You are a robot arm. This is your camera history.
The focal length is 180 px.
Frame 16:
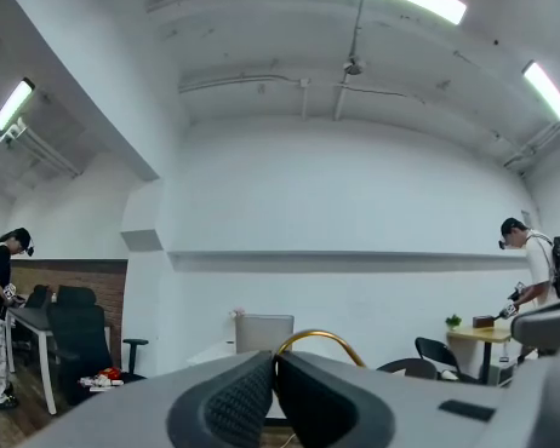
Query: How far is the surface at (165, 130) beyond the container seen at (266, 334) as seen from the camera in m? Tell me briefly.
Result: My estimate is 0.66 meters.
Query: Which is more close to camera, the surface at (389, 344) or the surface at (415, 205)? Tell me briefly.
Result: The surface at (389, 344), by the look of it.
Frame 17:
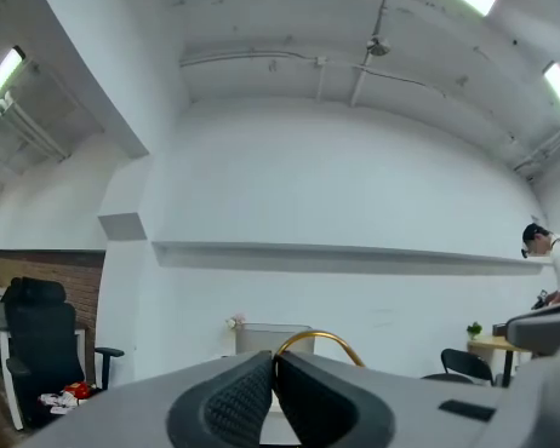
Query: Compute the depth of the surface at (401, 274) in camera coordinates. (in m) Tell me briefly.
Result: It's 1.19 meters away.
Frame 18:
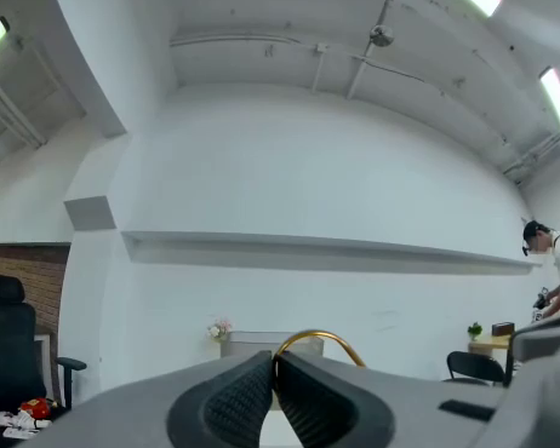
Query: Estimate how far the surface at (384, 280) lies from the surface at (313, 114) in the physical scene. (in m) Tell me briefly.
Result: Around 1.40 meters, point to point.
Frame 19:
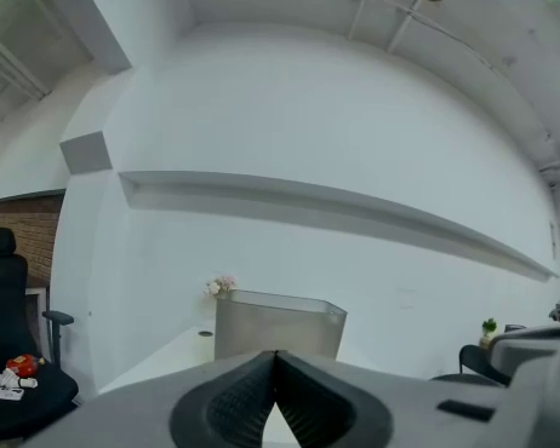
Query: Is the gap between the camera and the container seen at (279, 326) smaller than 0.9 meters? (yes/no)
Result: Yes
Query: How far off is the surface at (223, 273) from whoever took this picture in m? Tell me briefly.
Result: 0.83 meters.
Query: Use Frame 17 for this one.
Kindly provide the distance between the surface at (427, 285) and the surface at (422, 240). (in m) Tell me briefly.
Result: The distance is about 0.37 meters.
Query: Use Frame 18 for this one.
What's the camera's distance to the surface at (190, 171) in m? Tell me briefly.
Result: The surface at (190, 171) sits about 1.08 meters away.
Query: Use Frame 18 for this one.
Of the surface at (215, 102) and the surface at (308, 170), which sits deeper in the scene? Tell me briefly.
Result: Farther: the surface at (215, 102)
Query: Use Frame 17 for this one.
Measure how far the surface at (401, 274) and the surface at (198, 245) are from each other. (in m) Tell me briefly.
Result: 1.49 meters
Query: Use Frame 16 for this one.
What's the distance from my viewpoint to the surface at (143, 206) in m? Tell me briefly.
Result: It's about 1.38 meters away.
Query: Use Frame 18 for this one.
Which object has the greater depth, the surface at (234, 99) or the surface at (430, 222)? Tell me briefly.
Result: Farther: the surface at (234, 99)
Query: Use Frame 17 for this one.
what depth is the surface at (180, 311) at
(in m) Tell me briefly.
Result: Depth: 1.06 meters.
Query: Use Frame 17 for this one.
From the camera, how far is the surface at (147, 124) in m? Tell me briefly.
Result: I'd estimate 1.16 meters.
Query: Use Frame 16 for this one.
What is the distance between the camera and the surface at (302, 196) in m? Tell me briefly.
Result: Roughly 1.56 meters.
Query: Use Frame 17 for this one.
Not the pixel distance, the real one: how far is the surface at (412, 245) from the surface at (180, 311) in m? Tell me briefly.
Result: About 1.69 meters apart.
